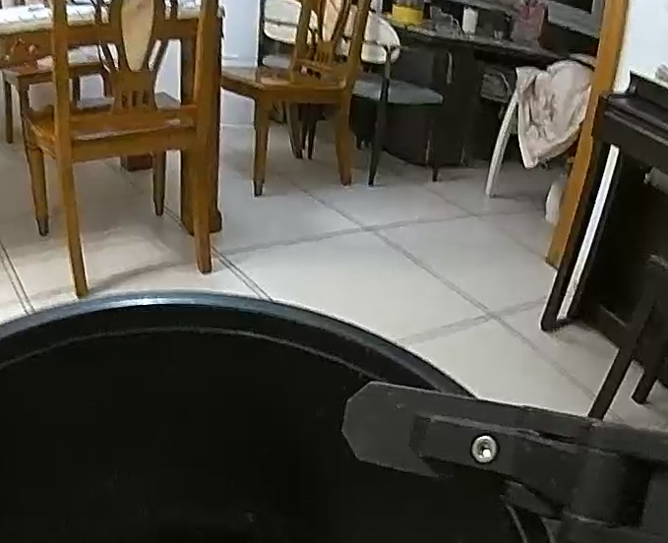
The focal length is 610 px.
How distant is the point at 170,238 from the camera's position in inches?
79.78

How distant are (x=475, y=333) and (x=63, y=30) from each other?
55.15 inches

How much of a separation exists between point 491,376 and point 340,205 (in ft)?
3.667

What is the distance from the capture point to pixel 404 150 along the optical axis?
3.161 m

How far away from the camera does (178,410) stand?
0.291m

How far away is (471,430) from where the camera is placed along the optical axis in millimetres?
125

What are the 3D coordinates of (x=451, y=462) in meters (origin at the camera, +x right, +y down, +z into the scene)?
(0.026, 0.040, 0.126)

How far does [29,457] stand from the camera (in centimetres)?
24.8

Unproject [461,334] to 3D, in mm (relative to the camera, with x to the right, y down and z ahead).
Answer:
(385, 175, 1799)

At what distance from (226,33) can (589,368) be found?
2.570 metres

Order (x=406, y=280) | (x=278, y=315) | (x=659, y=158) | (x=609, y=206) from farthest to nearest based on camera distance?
(x=406, y=280)
(x=609, y=206)
(x=659, y=158)
(x=278, y=315)

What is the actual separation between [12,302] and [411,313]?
3.870ft

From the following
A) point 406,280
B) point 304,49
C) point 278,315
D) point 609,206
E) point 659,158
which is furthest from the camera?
point 304,49

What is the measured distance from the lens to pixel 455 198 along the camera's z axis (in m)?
2.864

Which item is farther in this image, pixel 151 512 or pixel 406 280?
pixel 406 280

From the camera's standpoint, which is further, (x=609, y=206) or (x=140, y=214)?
(x=140, y=214)

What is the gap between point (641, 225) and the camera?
5.780 ft

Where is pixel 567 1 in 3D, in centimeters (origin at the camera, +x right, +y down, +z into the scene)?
(204.6, -234.7, 453.8)

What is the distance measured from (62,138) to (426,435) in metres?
1.530

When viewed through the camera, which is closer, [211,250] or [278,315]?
[278,315]

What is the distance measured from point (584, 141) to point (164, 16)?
59.23 inches

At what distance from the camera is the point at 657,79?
1.491 m

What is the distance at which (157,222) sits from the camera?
6.985 feet
